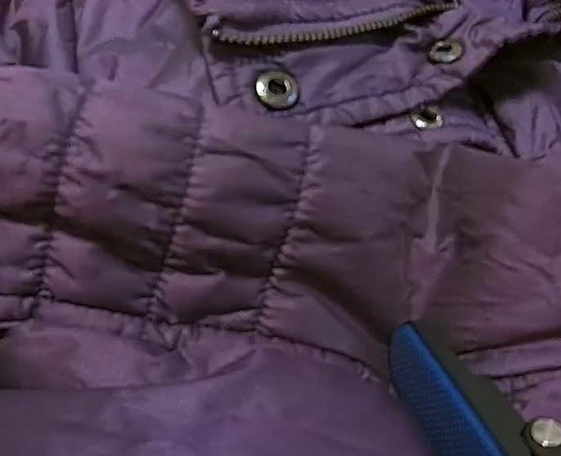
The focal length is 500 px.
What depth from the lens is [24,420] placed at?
0.089 metres

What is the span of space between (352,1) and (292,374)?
0.121 meters

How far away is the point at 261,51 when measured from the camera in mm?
141

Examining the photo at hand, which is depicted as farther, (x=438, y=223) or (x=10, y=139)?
(x=438, y=223)

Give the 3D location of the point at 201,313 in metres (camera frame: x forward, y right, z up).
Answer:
(0.111, -0.017, -0.019)

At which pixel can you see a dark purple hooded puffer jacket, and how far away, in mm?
(272,203), 107 mm

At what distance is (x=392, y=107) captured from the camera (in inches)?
5.67

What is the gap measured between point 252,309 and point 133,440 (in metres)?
0.039

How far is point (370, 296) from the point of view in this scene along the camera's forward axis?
0.115 m

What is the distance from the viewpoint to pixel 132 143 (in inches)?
3.91

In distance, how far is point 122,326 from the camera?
0.109m

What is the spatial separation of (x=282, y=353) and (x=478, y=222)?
0.190 ft

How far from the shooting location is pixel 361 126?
0.141 m

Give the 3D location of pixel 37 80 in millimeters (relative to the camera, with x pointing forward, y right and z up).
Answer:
(99, -53, 33)

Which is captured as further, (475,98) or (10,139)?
(475,98)

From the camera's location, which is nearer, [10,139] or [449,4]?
[10,139]

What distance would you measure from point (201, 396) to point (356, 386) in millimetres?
34

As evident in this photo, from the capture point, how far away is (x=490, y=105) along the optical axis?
160 mm
